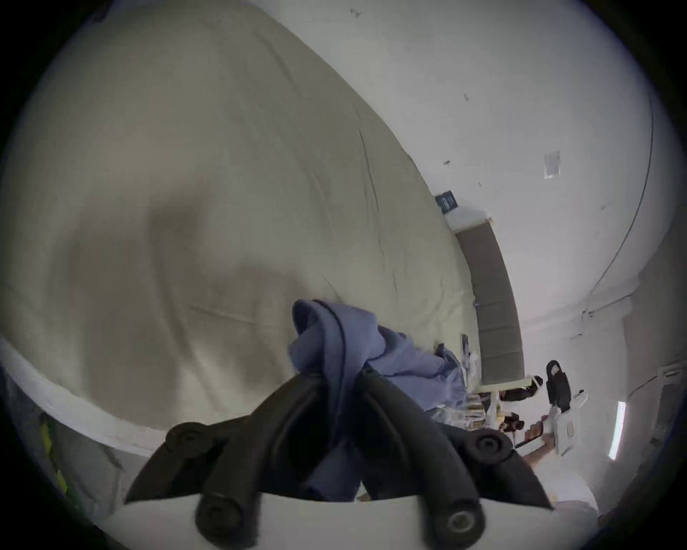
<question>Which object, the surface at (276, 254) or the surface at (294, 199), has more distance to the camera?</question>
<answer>The surface at (294, 199)</answer>
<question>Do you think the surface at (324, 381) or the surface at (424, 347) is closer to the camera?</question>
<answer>The surface at (324, 381)</answer>
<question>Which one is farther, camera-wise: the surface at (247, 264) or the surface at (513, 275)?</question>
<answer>The surface at (513, 275)</answer>
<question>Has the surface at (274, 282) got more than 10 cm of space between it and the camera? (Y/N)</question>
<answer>Y</answer>
